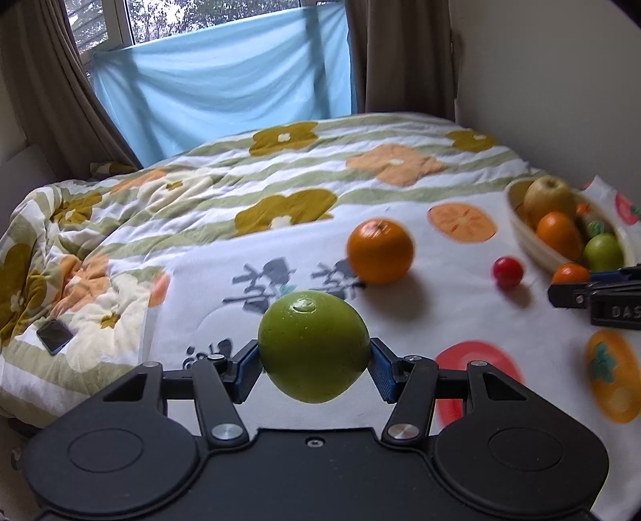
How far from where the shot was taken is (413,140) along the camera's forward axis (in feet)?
3.073

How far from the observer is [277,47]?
1131 mm

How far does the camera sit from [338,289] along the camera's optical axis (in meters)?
0.267

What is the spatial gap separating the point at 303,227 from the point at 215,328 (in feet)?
0.516

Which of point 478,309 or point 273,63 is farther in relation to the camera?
point 273,63

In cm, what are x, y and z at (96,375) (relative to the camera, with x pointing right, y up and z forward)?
(-40.5, -18.0, 42.3)

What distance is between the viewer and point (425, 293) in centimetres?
25.1

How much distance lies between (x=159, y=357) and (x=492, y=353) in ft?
0.901

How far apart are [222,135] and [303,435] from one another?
159.3 cm

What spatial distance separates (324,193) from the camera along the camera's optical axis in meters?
0.731

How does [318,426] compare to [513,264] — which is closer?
[318,426]

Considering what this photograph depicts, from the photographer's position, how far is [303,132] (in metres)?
1.051

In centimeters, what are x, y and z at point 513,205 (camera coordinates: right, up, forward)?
(24.1, 8.8, 29.6)

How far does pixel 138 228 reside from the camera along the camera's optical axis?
30.66 inches

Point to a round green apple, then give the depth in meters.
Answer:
[313,347], 0.122 meters

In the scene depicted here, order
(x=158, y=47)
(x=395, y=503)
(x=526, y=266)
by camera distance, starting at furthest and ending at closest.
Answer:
(x=158, y=47) > (x=526, y=266) > (x=395, y=503)

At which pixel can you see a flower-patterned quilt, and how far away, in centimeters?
(240, 176), 90.1 centimeters

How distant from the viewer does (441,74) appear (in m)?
1.145

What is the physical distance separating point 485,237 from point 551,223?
83mm
